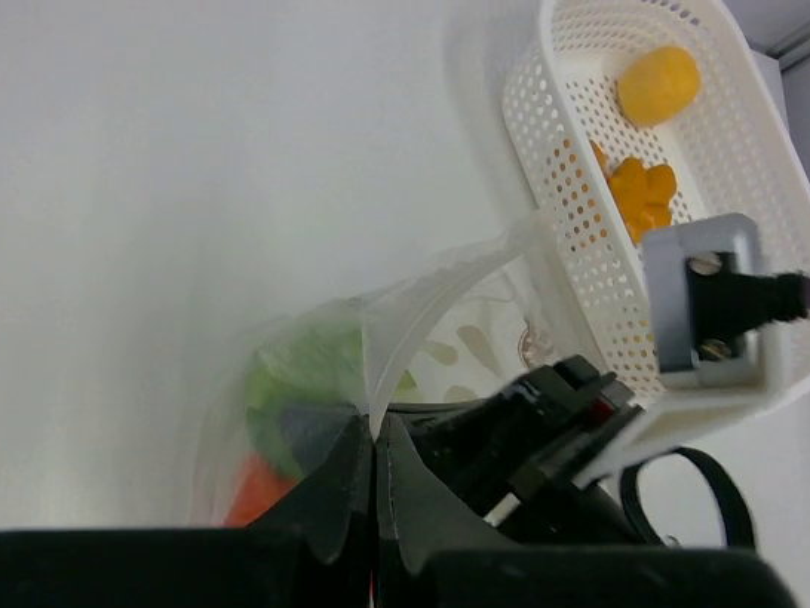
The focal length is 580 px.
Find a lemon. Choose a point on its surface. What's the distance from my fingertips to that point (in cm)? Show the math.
Where the fingertips would meet: at (374, 431), depth ≈ 14.9 cm
Lemon: at (657, 85), depth ≈ 49.6 cm
Forward = object depth - fingertip depth = 49.6 - 14.9 = 34.7 cm
Right of the fingertips ≈ 24.7 cm
Down from the fingertips ≈ -25.4 cm
Distance = √(forward² + right² + down²) = √(34.7² + 24.7² + (-25.4)²) = 49.6 cm
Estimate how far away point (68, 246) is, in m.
0.33
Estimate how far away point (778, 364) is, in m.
0.12
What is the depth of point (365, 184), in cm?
41.5
